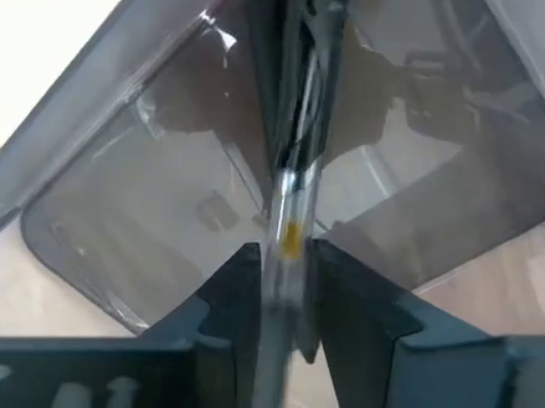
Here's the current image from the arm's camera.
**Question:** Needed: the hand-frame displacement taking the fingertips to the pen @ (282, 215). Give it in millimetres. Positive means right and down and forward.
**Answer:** -1, -14, -1

